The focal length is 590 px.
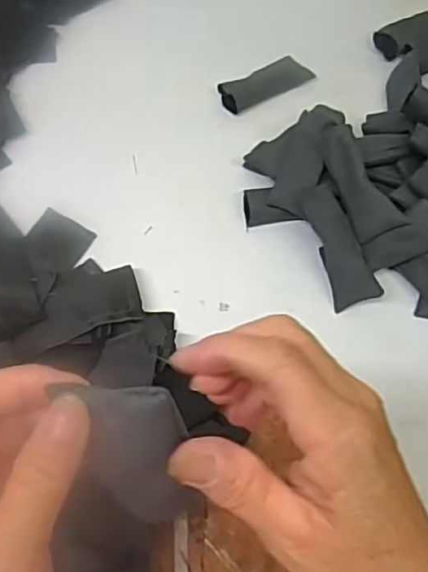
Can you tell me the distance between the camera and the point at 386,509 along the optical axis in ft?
0.681

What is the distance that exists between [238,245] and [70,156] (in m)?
0.191

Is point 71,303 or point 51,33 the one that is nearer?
point 71,303

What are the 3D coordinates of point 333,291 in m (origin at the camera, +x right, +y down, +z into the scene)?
(0.105, 0.004, 0.533)

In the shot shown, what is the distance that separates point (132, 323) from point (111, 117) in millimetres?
243

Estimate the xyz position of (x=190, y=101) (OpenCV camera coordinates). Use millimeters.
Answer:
(-25, -199, 625)

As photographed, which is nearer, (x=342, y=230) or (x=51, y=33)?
(x=342, y=230)

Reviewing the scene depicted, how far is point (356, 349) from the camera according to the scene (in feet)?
1.714

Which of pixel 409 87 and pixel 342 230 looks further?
pixel 409 87

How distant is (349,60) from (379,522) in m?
0.570

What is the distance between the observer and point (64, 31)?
65.3 centimetres

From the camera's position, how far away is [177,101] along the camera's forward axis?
62.4 cm

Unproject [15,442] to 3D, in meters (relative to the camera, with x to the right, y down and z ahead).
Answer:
(-0.067, 0.053, 0.203)

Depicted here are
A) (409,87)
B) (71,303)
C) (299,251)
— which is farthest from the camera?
(409,87)

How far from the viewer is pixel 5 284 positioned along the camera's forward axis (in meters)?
0.492

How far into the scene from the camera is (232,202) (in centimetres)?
57.0

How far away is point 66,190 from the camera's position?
22.05 inches

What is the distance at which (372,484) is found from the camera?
0.676 ft

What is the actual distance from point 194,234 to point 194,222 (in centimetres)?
1.2

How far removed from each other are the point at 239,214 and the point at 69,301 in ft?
0.592

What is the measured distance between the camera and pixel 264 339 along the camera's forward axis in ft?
0.726

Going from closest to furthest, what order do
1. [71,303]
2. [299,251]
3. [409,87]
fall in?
[71,303], [299,251], [409,87]

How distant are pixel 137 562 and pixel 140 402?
0.241 m
